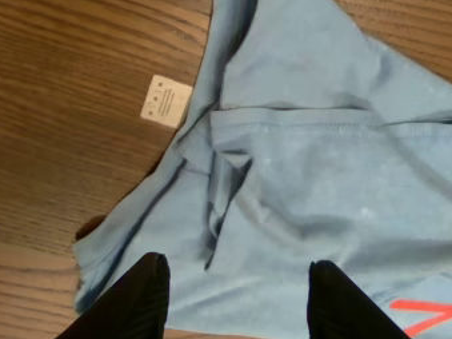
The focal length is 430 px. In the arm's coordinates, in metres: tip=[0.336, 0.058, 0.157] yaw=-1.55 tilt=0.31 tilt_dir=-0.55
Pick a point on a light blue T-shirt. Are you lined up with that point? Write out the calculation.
Light blue T-shirt: pixel (339, 162)
Spot straight below the gripper: (193, 124)
Offset right in the image ≈ 0.091 m
Offset up in the image ≈ -0.026 m
Image right, in the arm's axes = (cos(yaw), sin(yaw)) = (cos(-1.55), sin(-1.55)) = (0.021, -1.000)
Image up, in the arm's axes = (-sin(yaw), cos(yaw)) = (1.000, 0.021)
Move = offset right × image right + offset up × image up = 0.091 × (0.021, -1.000) + (-0.026) × (1.000, 0.021) = (-0.024, -0.092) m
New position = tip + move = (0.336, 0.058) + (-0.024, -0.092) = (0.312, -0.034) m
Distance to move = √((-0.024)² + (-0.092)²) = 0.095 m
Lined up (within 0.02 m)? 0.095 ≥ 0.02, so no
